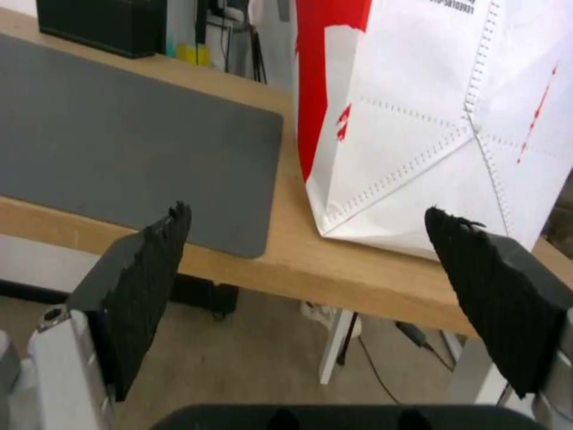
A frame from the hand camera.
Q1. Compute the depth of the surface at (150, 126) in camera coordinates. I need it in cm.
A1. The surface at (150, 126) sits about 36.3 centimetres away.

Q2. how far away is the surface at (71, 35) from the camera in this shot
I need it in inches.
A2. 24.3 inches.

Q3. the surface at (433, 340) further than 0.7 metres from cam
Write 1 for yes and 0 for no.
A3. 1

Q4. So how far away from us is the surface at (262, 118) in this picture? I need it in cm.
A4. Roughly 50.8 centimetres.

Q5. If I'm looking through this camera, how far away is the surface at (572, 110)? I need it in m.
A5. 0.217 metres, roughly.

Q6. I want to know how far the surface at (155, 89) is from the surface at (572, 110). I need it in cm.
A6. Roughly 51.9 centimetres.

